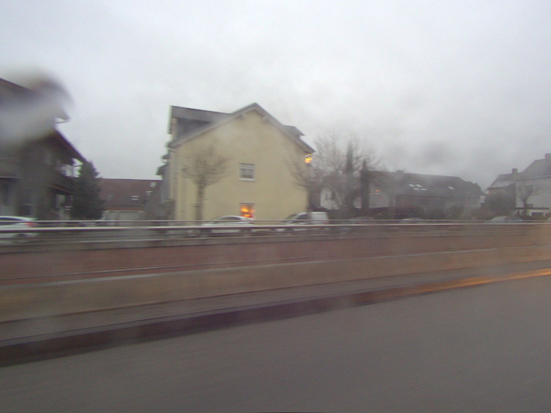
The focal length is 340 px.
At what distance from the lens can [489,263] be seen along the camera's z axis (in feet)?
27.3

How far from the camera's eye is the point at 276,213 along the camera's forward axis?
86.4ft

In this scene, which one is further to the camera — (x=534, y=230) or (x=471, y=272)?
(x=534, y=230)

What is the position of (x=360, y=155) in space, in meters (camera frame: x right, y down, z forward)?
(8.81, -5.07, 34.63)

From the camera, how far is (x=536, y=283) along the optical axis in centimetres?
677

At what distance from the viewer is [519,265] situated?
8293 millimetres

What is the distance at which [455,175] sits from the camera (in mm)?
54539

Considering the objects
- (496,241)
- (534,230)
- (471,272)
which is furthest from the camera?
(534,230)

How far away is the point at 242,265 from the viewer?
47.4 ft

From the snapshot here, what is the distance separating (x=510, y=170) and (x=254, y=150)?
164 feet

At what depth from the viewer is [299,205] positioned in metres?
27.2

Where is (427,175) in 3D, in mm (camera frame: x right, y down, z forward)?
(23926, -4677, 52171)

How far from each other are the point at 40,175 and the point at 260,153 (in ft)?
49.4

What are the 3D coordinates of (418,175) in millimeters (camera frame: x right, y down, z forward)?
(21991, -4592, 51232)

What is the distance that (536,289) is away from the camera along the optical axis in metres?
6.24

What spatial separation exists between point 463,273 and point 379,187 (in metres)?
15.0

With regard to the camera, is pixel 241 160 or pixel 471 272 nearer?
pixel 471 272

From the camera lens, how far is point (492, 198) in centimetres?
4610

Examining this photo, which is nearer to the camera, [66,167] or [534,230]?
[534,230]

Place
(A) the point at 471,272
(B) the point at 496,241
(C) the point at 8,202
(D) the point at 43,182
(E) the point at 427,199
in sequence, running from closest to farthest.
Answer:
(A) the point at 471,272, (B) the point at 496,241, (D) the point at 43,182, (C) the point at 8,202, (E) the point at 427,199

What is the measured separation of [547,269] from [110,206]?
57.0m

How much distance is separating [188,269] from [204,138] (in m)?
12.8

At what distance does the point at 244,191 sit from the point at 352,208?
37.3 feet
